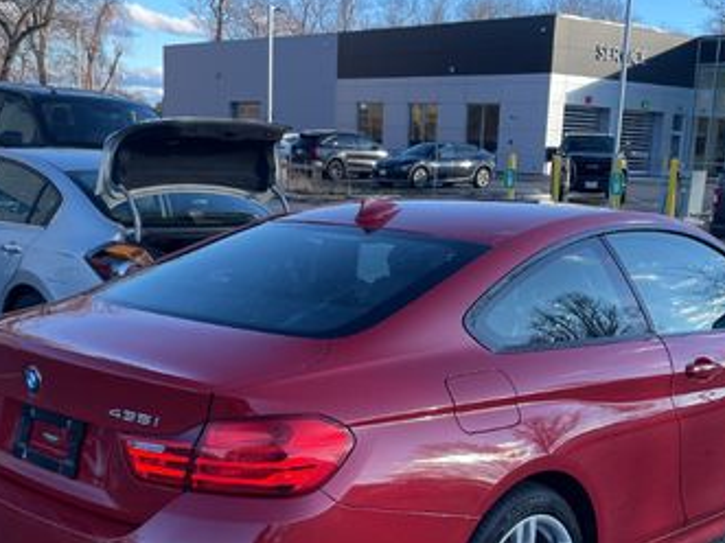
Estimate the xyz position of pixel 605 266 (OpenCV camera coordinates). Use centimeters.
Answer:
(84, -2, 371)

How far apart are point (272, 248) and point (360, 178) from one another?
1167 inches

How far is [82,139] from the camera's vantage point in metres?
11.8

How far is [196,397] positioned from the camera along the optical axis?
2656 millimetres

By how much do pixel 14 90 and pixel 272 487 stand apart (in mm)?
10611

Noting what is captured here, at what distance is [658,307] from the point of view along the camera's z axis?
380 cm

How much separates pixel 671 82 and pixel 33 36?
86.5 ft

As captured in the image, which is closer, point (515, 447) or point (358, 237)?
point (515, 447)

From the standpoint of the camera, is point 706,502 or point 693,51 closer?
point 706,502

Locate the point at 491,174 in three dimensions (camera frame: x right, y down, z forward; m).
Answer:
(4.00, -3.00, 33.65)

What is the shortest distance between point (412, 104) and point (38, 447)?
4699 centimetres

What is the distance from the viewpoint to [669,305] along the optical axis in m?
3.86

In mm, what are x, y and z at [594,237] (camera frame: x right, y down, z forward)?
(809, -118, 3756)

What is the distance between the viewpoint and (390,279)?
335 cm

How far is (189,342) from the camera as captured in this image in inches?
118

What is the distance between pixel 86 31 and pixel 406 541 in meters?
45.6

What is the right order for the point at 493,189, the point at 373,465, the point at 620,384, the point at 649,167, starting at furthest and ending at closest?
the point at 649,167 > the point at 493,189 > the point at 620,384 > the point at 373,465

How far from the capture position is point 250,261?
378 centimetres

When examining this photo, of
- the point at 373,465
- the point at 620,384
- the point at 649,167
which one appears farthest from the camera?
the point at 649,167

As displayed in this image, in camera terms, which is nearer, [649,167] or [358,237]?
[358,237]

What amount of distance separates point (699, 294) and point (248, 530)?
2249 millimetres

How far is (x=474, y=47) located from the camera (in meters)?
46.0

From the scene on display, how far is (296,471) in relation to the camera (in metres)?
2.57
